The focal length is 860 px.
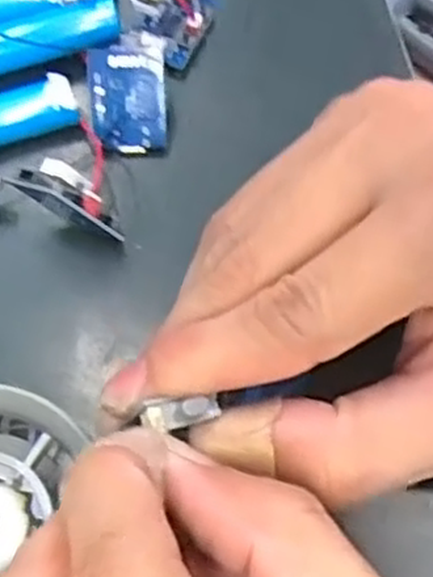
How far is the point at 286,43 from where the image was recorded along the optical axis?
267 mm

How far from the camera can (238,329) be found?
171 millimetres

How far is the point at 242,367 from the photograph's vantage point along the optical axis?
170 mm

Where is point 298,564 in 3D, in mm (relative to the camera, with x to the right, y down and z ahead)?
(13, 46, 149)

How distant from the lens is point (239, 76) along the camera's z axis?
0.876 feet

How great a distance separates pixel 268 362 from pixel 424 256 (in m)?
0.036

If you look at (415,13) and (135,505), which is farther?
(415,13)

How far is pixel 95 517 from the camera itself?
14.2cm

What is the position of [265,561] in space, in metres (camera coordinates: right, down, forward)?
(0.008, 0.045, 0.149)

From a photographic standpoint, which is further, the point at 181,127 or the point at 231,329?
the point at 181,127

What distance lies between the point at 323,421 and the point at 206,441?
0.94 inches

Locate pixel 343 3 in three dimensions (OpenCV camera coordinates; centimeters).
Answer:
(4.0, -9.0, 26.5)

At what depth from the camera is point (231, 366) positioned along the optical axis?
6.70 inches

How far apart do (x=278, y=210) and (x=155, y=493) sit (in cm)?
6.4

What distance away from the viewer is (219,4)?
0.266m

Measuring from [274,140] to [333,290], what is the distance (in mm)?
112

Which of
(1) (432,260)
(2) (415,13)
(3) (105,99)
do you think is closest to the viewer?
(1) (432,260)

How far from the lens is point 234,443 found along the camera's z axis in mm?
175

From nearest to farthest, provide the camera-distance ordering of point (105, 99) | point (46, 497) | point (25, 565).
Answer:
point (25, 565), point (46, 497), point (105, 99)

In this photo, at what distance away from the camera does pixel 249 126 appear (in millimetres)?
266

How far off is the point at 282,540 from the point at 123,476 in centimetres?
2.9

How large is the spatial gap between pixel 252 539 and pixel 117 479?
0.083 feet
